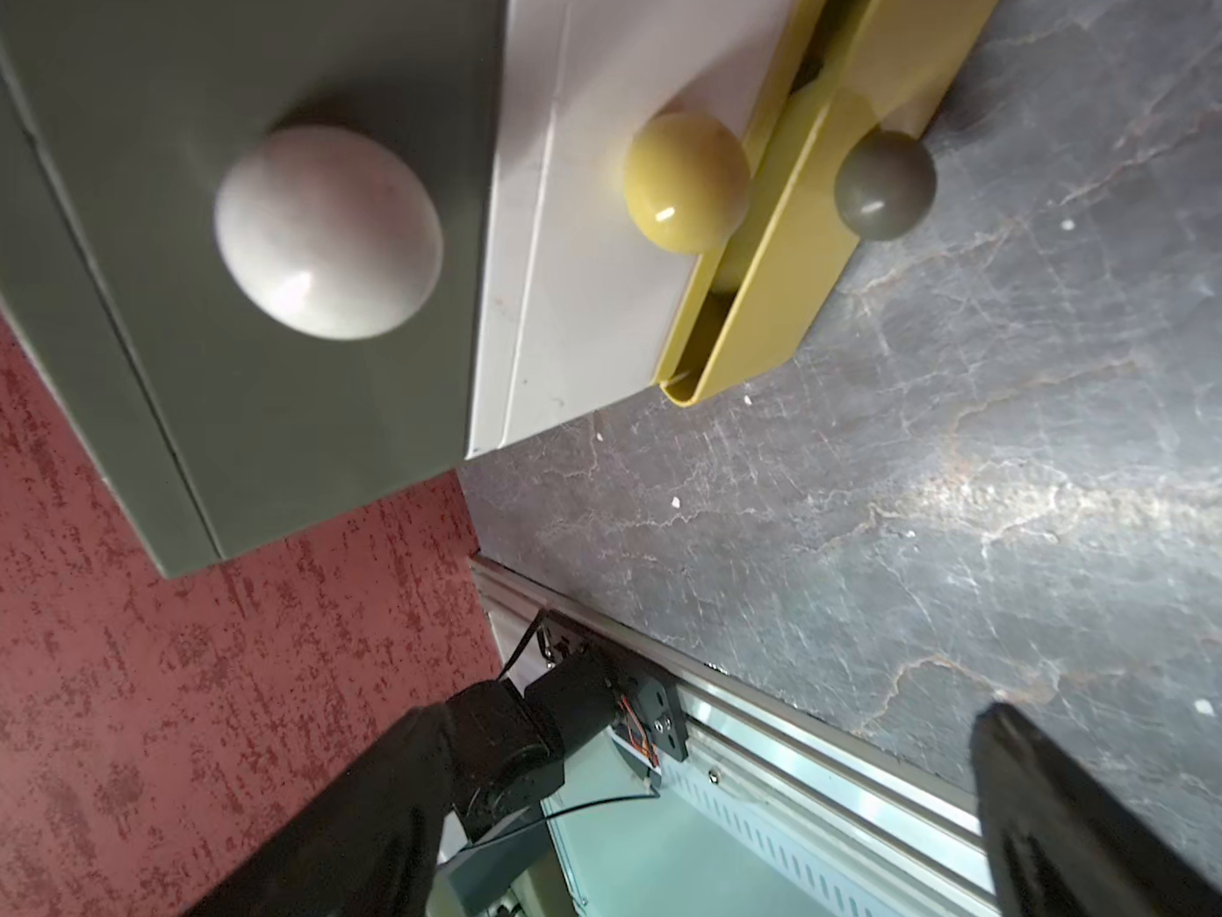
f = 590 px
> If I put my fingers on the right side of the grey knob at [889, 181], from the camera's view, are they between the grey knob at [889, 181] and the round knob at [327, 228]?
no
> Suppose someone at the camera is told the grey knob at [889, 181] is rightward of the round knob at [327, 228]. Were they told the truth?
yes
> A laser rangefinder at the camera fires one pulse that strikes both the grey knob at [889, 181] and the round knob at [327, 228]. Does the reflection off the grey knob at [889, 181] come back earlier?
no
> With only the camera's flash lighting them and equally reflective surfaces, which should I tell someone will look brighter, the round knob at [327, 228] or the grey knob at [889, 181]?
the round knob
